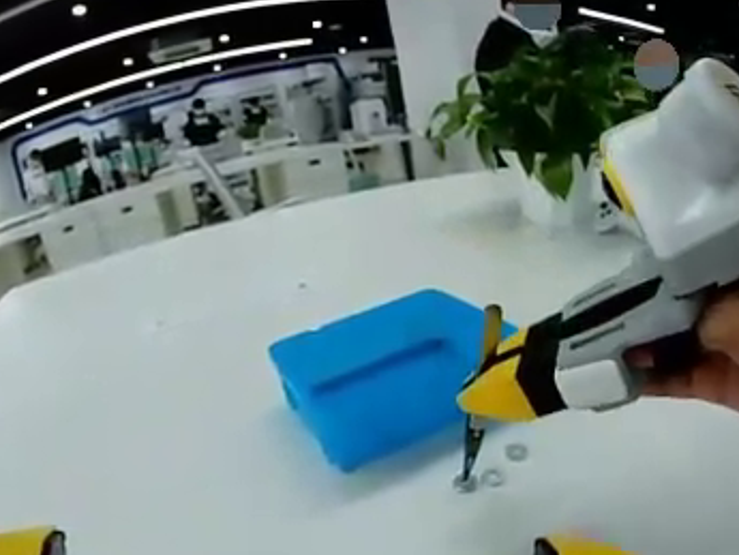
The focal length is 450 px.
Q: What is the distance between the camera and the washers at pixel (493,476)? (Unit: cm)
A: 27
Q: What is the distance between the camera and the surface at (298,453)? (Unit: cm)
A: 31
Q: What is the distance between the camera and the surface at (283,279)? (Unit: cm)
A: 64
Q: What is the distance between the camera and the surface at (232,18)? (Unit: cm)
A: 440
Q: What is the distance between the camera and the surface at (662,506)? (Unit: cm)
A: 21
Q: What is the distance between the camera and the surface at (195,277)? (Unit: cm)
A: 72
